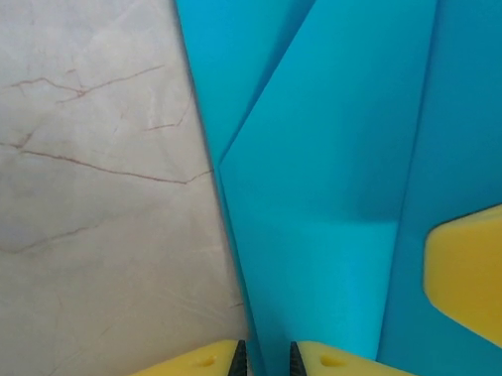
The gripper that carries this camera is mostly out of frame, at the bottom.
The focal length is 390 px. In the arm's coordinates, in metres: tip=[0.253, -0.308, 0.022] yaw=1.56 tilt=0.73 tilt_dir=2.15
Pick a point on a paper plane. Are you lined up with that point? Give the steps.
Paper plane: pixel (349, 173)
Where the gripper would land if lowered vertically: (263, 358)
Error right in the image ≈ 0.020 m
Error up in the image ≈ 0.044 m
Image right, in the arm's axes = (cos(yaw), sin(yaw)) = (cos(1.56), sin(1.56)) = (0.011, 1.000)
Image up, in the arm's axes = (-sin(yaw), cos(yaw)) = (-1.000, 0.011)
Move = error right × image right + error up × image up = 0.020 × (0.011, 1.000) + 0.044 × (-1.000, 0.011) = (-0.044, 0.020) m
New position = tip + move = (0.253, -0.308) + (-0.044, 0.020) = (0.209, -0.288) m
Distance to move = √((-0.044)² + 0.020²) = 0.048 m
Lined up (within 0.02 m)? 0.048 ≥ 0.02, so no
